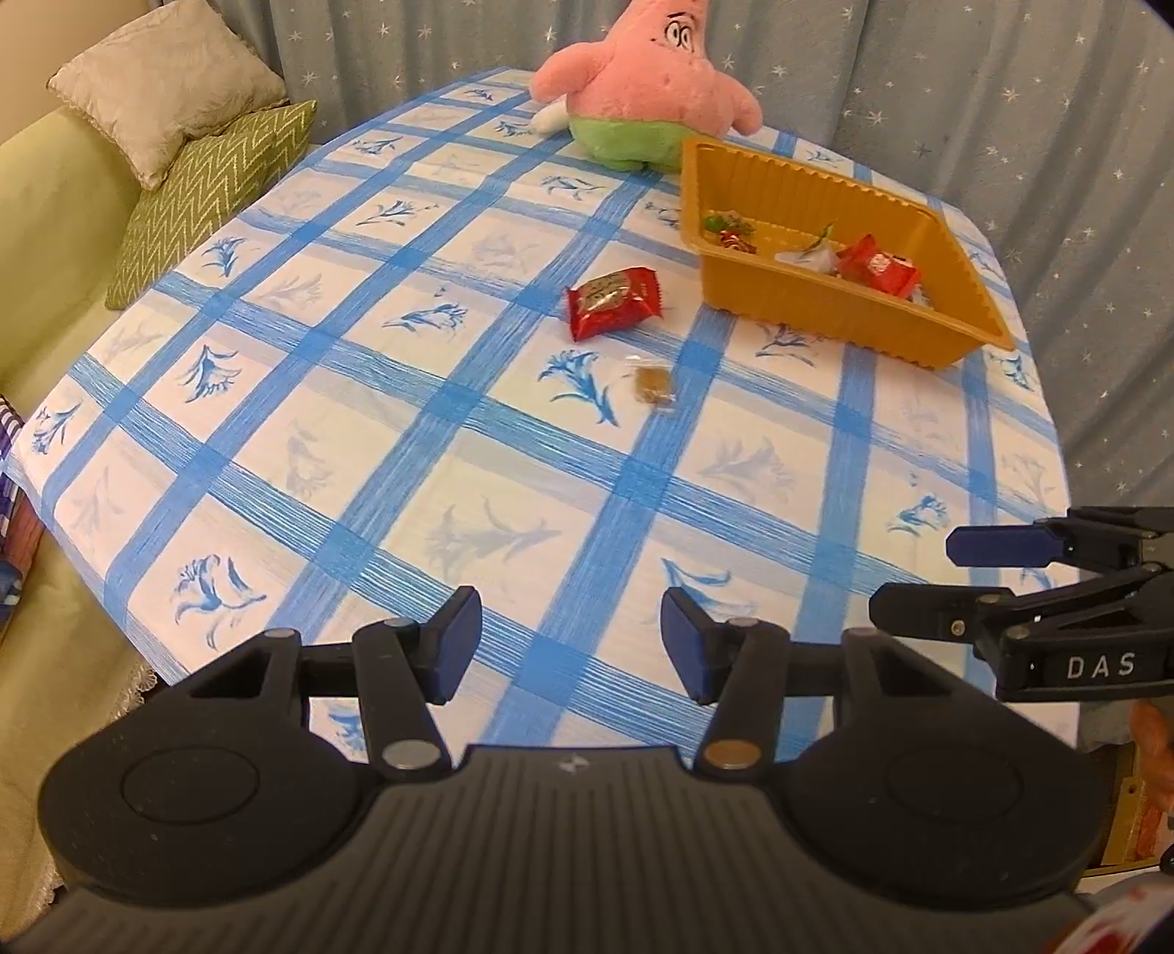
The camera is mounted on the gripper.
The pink star-shaped plush toy is how far from the camera? Round it.
Answer:
Close to 0.41 m.
distance from camera to the blue-checked cloth? Round it.
Answer:
The camera is 0.30 m from the blue-checked cloth.
What is the longest dimension of the red snack packet? Round it.
Answer:
Best guess, 0.06 m.
please estimate depth for the orange tray
Round it.
Answer:
Somewhere near 0.34 m.
